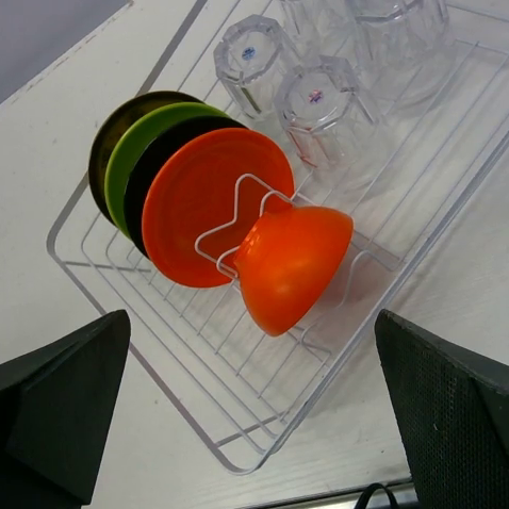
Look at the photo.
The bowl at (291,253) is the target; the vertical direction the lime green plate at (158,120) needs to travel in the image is down.
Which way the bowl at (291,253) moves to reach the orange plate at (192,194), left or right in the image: left.
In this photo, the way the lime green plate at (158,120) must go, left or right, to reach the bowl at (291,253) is right.
